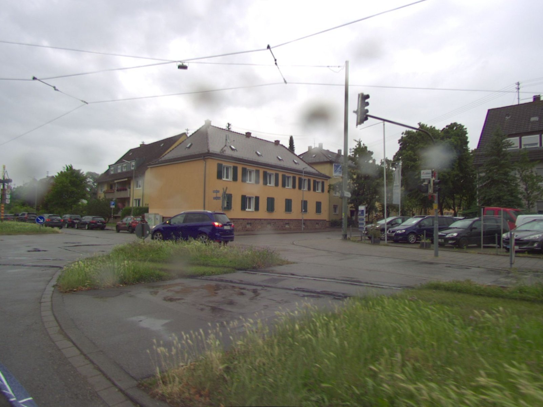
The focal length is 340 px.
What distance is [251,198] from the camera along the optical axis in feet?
113

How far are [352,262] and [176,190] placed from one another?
2500 centimetres

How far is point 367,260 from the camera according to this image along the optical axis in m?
12.1

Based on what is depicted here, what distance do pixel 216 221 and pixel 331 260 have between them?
5888mm

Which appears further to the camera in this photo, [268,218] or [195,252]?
[268,218]

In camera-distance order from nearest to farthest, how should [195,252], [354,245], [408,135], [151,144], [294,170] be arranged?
[195,252]
[354,245]
[408,135]
[294,170]
[151,144]

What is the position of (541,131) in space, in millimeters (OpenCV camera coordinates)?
(24070, -6252, 30637)

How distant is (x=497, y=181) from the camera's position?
28743mm

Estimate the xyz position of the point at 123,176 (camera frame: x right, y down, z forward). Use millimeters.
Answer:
(-21907, -3874, 49799)

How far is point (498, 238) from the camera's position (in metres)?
15.3

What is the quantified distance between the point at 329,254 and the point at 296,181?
84.1 ft

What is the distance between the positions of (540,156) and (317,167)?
27.9 meters

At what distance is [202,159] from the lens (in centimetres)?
3020

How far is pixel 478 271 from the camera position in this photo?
1039cm

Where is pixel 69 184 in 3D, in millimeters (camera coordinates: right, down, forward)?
(-32781, -3005, 54277)

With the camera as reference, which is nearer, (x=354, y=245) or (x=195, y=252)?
(x=195, y=252)

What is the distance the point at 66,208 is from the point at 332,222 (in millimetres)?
42441

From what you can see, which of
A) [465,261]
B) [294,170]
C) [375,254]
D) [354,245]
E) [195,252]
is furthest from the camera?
[294,170]

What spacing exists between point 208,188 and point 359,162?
25.9 metres

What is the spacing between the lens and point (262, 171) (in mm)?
35294

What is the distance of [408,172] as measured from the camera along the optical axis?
34164mm

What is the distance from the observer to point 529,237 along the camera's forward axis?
15.2 m

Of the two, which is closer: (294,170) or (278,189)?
(278,189)
